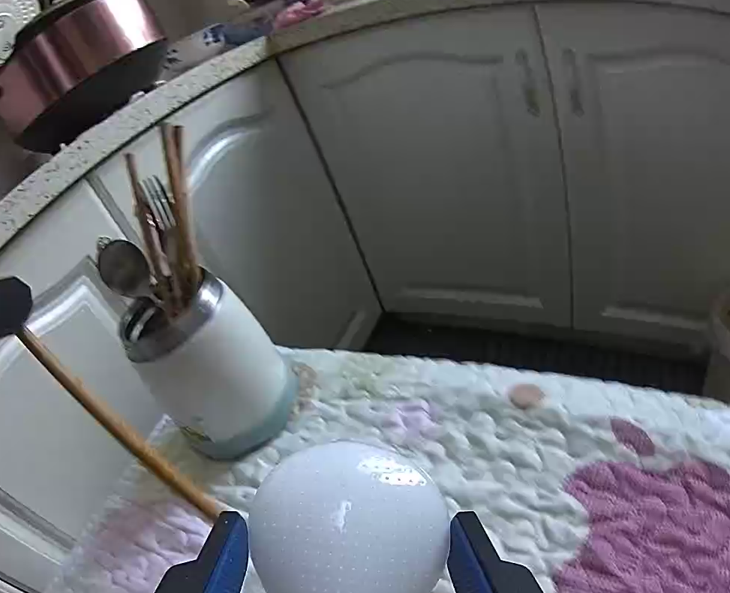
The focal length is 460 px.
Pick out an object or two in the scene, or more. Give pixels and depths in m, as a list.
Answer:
- counter [63, 175]: 0.439 m
- white ladle [351, 549]: 0.097 m
- quilted cloth [672, 474]: 0.218 m

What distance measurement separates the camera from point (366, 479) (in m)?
0.11

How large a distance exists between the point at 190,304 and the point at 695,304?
863mm

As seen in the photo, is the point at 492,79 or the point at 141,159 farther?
the point at 492,79

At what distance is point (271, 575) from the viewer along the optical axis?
0.319ft

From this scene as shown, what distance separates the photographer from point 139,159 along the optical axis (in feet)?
1.81

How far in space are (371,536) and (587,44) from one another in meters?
0.71

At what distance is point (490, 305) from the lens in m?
0.99

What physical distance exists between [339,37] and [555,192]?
44.6 centimetres

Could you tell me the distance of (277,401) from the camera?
342 millimetres

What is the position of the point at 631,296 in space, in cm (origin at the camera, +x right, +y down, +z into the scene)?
(51.7, -2.6, 80.2)

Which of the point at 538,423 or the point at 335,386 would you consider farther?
the point at 335,386

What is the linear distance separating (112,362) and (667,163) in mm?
858

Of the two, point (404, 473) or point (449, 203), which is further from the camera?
point (449, 203)

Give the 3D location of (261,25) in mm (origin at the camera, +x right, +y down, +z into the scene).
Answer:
(-217, -634, 913)

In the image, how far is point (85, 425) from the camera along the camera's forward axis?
483 millimetres

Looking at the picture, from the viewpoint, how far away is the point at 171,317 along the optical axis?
1.022 feet

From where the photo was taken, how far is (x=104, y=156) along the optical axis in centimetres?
50.4
